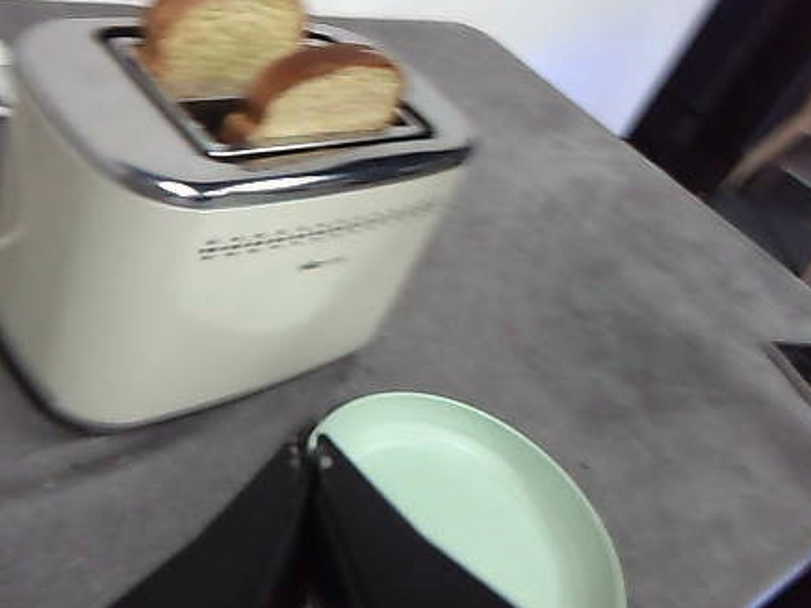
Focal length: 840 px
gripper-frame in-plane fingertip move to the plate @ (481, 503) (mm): right: 107 and down: 233
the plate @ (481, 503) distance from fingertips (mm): 416
